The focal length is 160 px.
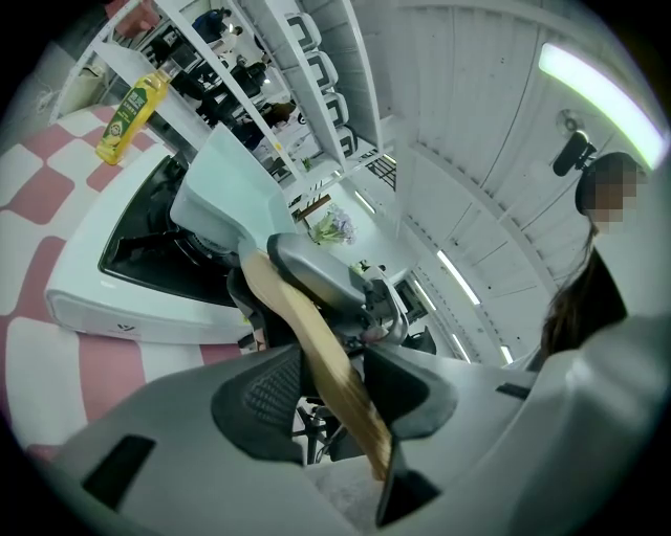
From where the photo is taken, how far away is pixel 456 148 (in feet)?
4.795

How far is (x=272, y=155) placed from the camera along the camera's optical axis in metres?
3.110

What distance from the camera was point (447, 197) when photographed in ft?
7.262

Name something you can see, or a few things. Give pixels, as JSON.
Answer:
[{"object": "pan", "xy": [226, 188]}]

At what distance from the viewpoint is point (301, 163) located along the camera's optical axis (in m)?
1.451

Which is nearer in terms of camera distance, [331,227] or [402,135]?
[331,227]

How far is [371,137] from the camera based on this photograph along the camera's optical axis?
1.308 meters

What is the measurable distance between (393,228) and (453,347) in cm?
455.5

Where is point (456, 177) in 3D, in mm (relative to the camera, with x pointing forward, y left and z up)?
(1647, -1633, 1232)

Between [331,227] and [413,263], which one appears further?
[413,263]

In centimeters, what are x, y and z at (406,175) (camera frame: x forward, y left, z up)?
(261.5, -135.5, 178.5)

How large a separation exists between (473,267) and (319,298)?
359.9cm

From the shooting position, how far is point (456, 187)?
1906 mm

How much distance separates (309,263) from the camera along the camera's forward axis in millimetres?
92

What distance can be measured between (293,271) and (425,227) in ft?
13.420

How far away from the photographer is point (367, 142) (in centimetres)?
145.3

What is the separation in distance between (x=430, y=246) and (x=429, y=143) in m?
2.282

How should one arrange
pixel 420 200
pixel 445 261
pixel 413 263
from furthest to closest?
1. pixel 413 263
2. pixel 420 200
3. pixel 445 261
